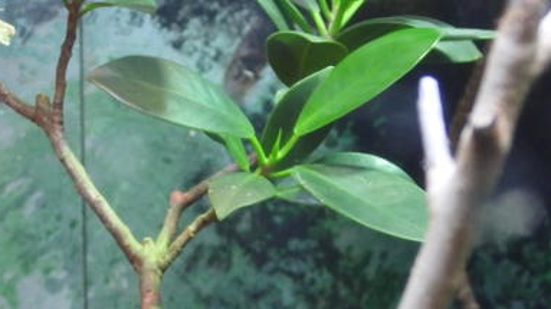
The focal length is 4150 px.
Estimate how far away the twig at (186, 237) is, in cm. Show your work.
Endpoints: (161, 261), (213, 209)
Real span ≈ 2.8 cm
Span in pixels = √((213 − 161)² + (261 − 209)²) = 74 px
Distance from the camera = focal length × real span / span in pixels = 4150 × 2.8 / 74 = 157.0 cm
